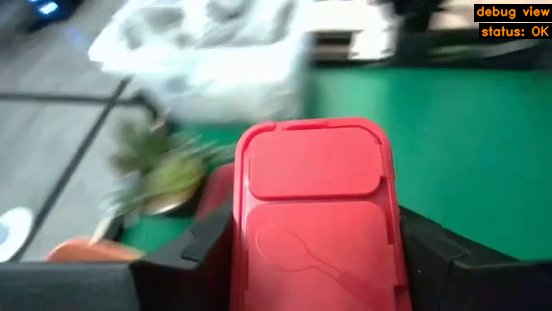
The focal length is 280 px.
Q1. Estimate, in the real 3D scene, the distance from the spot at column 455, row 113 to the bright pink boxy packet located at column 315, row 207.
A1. Just about 39.7 centimeters.

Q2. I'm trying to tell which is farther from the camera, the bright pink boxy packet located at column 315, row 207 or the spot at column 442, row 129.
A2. the spot at column 442, row 129

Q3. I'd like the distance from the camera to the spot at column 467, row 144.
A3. Depth: 36.3 centimeters.

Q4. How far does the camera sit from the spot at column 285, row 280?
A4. Somewhere near 7.4 centimeters.

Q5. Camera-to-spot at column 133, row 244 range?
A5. I'd estimate 39.4 centimeters.

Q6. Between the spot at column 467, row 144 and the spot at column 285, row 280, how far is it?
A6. I'd say 38.3 centimeters.

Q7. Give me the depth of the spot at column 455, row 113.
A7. Somewhere near 38.7 centimeters.

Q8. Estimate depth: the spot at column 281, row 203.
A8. It's 8.2 centimeters away.

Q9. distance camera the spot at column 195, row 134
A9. Depth: 44.7 centimeters.

